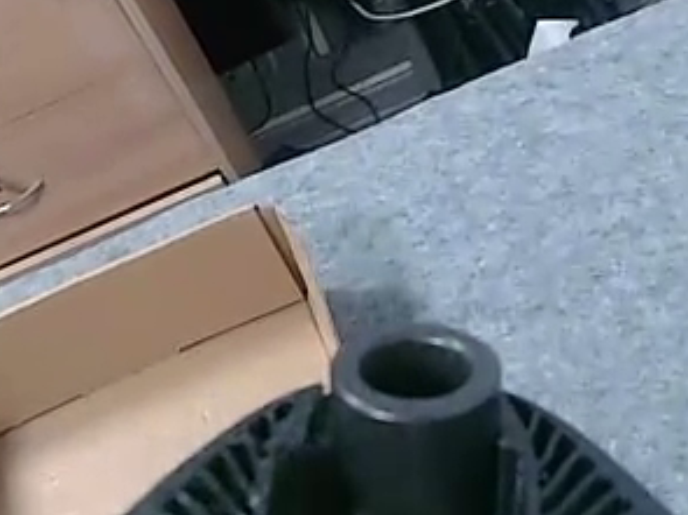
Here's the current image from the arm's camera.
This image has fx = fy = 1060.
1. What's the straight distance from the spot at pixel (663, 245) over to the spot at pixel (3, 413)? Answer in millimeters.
310 mm.
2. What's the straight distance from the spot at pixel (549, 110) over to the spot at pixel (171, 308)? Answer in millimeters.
208 mm.
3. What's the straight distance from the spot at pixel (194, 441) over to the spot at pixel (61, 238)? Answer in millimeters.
982 mm.
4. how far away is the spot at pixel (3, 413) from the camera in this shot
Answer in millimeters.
511 mm.
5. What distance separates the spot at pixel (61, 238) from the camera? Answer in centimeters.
140.9 cm.
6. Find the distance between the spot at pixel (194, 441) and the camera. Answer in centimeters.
47.7 cm.
